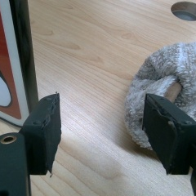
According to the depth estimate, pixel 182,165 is 76 millimeters from the camera.
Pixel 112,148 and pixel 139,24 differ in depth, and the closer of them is pixel 112,148.
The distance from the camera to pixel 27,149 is 67 millimeters.
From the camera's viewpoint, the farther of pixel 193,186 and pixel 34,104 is pixel 34,104.
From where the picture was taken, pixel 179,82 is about 140 millimeters away.
